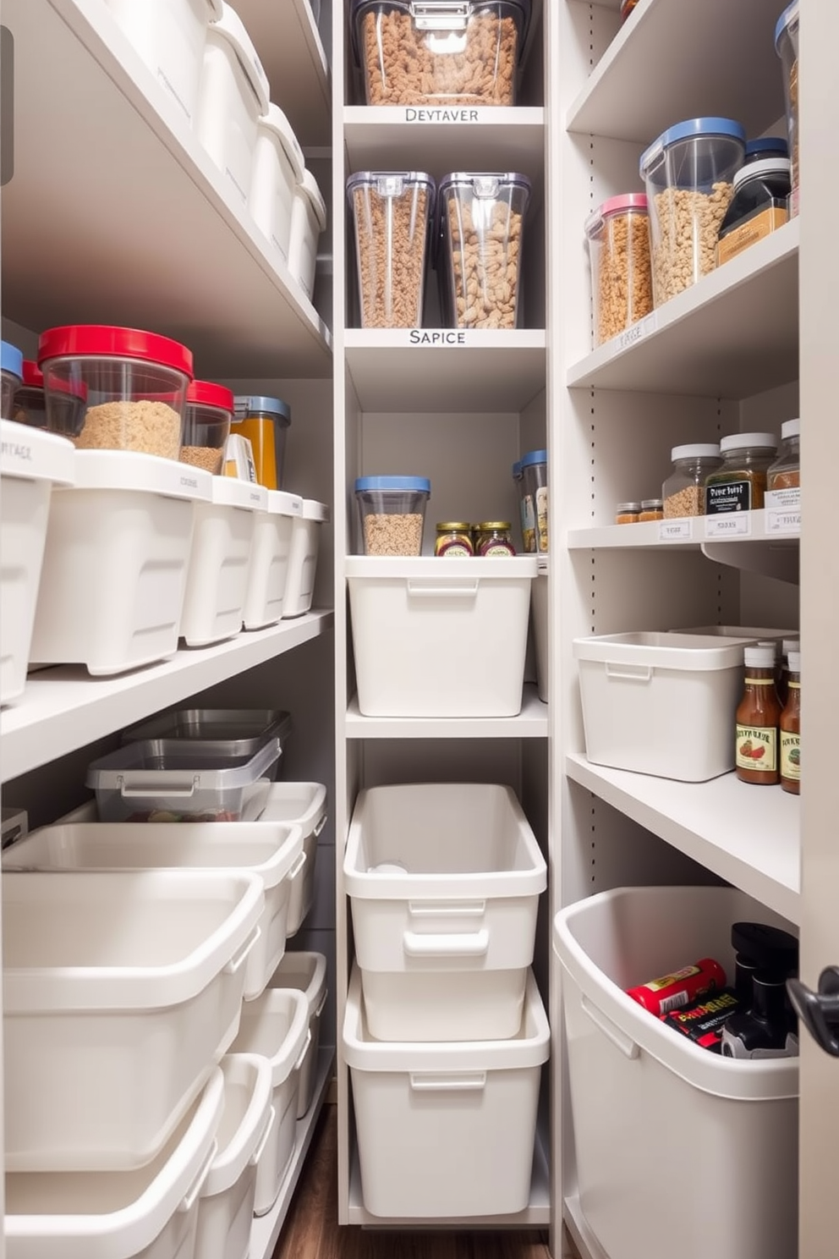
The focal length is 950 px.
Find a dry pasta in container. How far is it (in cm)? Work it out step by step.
Position in the image: (392, 244)
Edges: (390, 327), (392, 172)
Apparent size = √((392 − 390)² + (327 − 172)²) = 155 px
Physical size ≈ 24.5 cm
Distance = focal length × physical size ÷ apparent size = 950 × 24.5 ÷ 155 = 150.2 cm
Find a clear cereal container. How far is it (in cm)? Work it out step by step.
Position in the image: (689, 198)
Edges: (662, 305), (706, 118)
Apparent size = √((706 − 662)² + (305 − 118)²) = 192 px
Physical size ≈ 23.4 cm
Distance = focal length × physical size ÷ apparent size = 950 × 23.4 ÷ 192 = 115.8 cm
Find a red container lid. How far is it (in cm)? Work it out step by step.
Position in the image: (113, 345)
Edges: (39, 338), (191, 354)
Apparent size = √((191 − 39)² + (354 − 338)²) = 153 px
Physical size ≈ 15.0 cm
Distance = focal length × physical size ÷ apparent size = 950 × 15.0 ÷ 153 = 93.1 cm
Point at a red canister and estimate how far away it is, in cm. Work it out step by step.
Position in the image: (679, 986)
Edges: (633, 1000), (723, 970)
Apparent size = √((723 − 633)² + (1000 − 970)²) = 95 px
Physical size ≈ 12.3 cm
Distance = focal length × physical size ÷ apparent size = 950 × 12.3 ÷ 95 = 123.0 cm
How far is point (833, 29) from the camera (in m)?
0.721
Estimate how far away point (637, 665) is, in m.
1.235
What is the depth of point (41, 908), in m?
1.116
